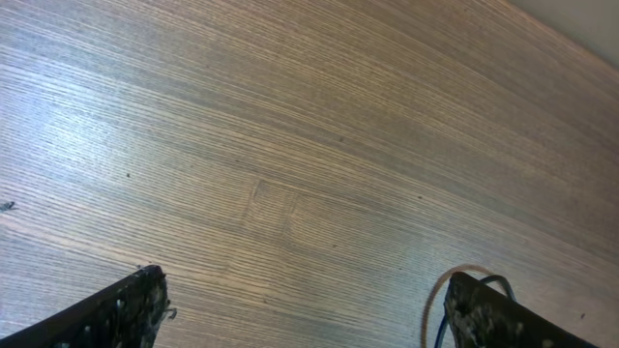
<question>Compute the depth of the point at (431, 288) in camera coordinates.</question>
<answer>That's 31.0cm.</answer>
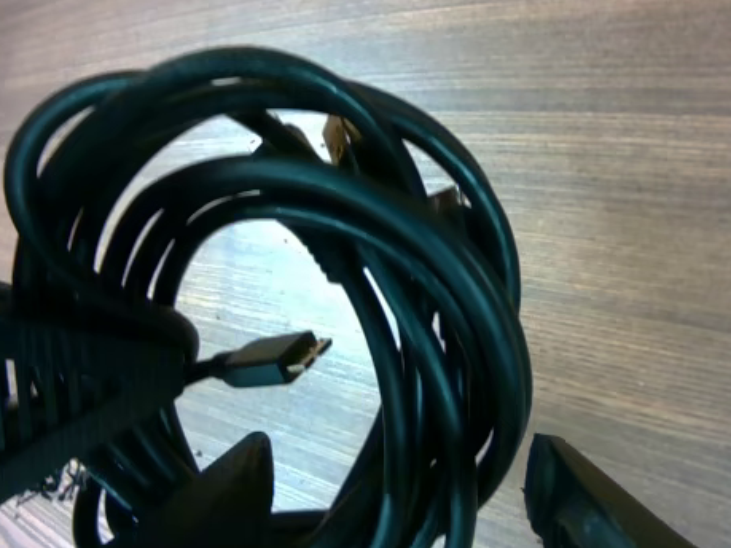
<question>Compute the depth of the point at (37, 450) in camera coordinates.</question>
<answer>That's 11.7cm.</answer>
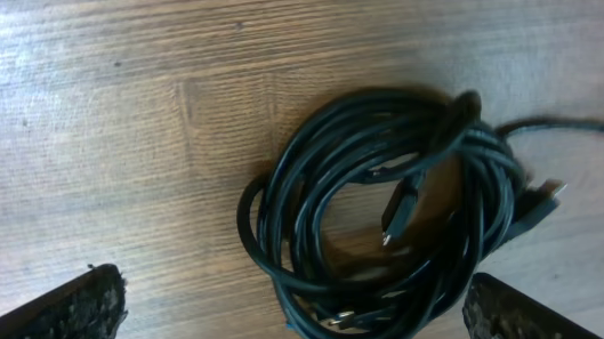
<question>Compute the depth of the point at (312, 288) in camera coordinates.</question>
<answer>That's 16.8cm.</answer>
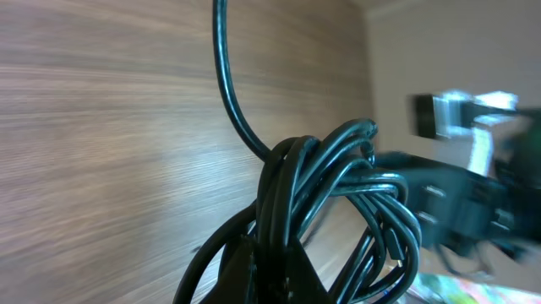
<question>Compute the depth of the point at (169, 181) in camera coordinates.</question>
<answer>That's 32.7cm.</answer>
